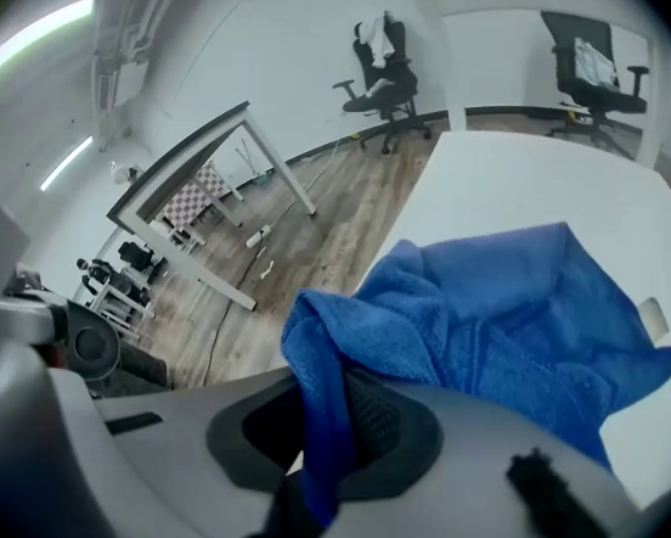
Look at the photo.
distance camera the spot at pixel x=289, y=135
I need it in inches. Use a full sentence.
From the viewpoint of this photo, the spot at pixel x=289, y=135 is 81.9 in away.
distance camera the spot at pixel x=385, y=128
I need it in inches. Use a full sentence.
From the viewpoint of this photo, the spot at pixel x=385, y=128 is 54.5 in away.
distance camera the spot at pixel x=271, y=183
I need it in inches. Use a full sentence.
From the viewpoint of this photo, the spot at pixel x=271, y=183 is 90.8 in away.
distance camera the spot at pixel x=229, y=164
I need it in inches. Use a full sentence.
From the viewpoint of this photo, the spot at pixel x=229, y=164 is 107.6 in away.
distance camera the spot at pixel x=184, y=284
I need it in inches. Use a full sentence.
From the viewpoint of this photo, the spot at pixel x=184, y=284 is 64.6 in away.
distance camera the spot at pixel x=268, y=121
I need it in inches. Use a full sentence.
From the viewpoint of this photo, the spot at pixel x=268, y=121 is 76.7 in away.
